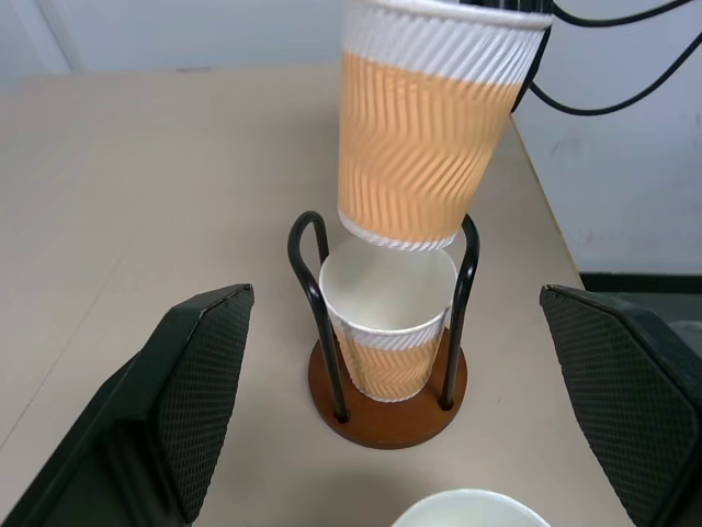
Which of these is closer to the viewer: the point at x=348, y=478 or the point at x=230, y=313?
The point at x=230, y=313
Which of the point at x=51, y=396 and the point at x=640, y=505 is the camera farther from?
The point at x=51, y=396
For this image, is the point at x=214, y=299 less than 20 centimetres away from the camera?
Yes
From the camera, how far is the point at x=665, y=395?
6.3 centimetres
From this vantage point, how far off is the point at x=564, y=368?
9.6 centimetres
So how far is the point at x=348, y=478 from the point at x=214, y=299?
20.6 centimetres
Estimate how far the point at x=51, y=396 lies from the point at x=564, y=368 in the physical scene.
34.3 centimetres
